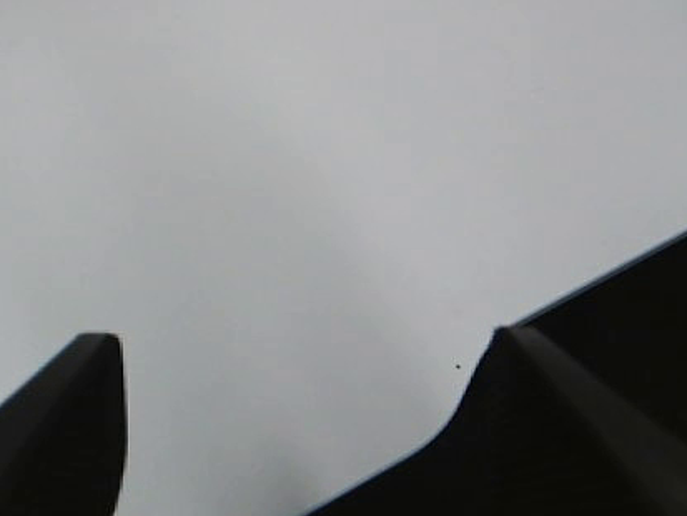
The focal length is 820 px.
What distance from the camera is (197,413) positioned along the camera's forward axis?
33.9cm

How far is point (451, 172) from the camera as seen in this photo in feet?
1.250

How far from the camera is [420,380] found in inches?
13.67

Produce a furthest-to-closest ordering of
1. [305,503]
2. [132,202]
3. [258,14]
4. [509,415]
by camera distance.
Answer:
[258,14] → [132,202] → [305,503] → [509,415]

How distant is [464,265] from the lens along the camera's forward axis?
1.199ft

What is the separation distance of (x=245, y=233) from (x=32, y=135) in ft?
0.374

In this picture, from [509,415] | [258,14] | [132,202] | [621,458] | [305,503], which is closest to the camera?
[621,458]

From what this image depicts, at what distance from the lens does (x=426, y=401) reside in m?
0.344

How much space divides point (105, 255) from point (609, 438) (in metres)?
0.301

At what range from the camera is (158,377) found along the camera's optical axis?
0.343 metres

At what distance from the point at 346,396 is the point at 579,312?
0.356 ft

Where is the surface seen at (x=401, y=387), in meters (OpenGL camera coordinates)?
(0.024, -0.052, -0.346)

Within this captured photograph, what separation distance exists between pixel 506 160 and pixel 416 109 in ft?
0.160

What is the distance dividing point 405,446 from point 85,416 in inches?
9.78

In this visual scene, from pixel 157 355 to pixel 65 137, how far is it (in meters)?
0.116

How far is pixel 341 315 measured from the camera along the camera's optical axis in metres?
0.355

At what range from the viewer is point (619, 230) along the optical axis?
374 mm

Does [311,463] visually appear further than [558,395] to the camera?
Yes

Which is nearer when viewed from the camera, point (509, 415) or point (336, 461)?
point (509, 415)

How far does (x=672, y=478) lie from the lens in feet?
0.274

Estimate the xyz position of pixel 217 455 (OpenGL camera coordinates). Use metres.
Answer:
(-0.050, -0.077, -0.333)

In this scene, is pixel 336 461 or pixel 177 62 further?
pixel 177 62

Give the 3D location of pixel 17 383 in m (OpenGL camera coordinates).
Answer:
(-0.134, -0.051, -0.340)
